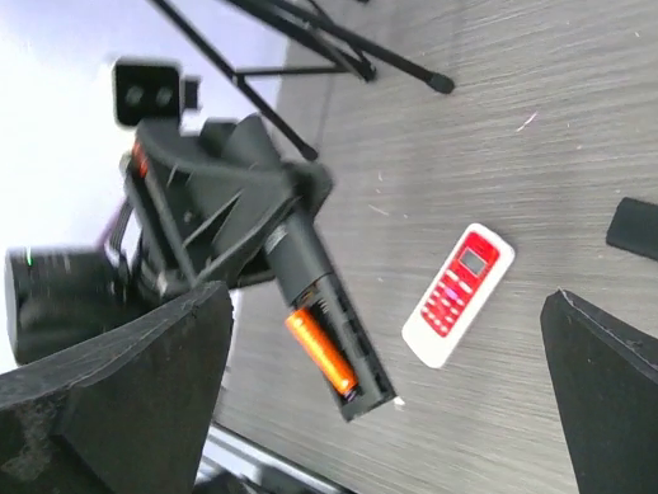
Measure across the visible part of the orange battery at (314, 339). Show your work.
Real span ≈ 4.4 cm
Edges: (293, 312), (352, 390)
Span in pixels = √((352 - 293)² + (390 - 312)²) = 98 px
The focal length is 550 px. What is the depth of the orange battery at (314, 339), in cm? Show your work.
Distance = focal length · real span / span in pixels = 550 · 4.4 / 98 = 24.7 cm
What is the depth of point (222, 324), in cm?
14.3
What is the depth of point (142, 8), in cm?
72.7
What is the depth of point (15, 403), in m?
0.070
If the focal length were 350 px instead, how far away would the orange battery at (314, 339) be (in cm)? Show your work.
Distance = focal length · real span / span in pixels = 350 · 4.4 / 98 = 15.7 cm
